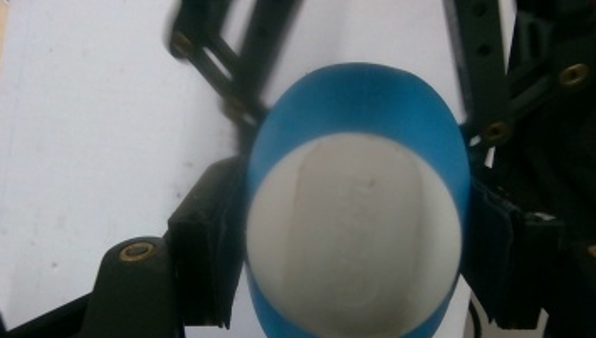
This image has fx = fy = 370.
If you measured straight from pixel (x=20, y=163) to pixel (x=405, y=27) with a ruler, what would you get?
410mm

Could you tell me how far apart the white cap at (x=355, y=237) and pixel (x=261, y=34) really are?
63mm

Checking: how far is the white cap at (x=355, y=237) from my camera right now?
66mm

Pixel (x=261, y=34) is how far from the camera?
100mm

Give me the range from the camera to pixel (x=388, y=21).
348mm

